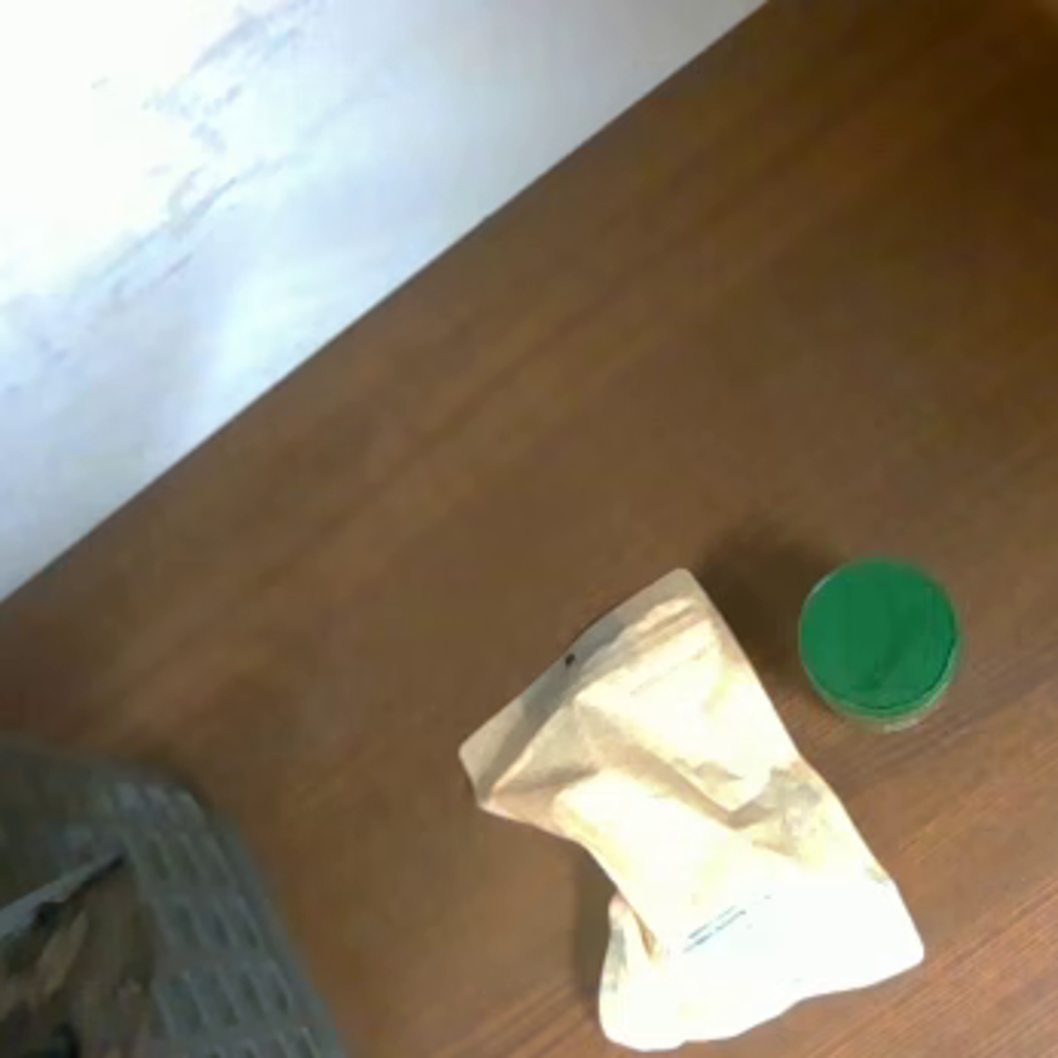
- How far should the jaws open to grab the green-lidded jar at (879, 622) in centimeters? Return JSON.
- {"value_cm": 6.5}
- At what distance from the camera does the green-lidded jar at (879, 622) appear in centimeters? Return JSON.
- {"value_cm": 41.5}
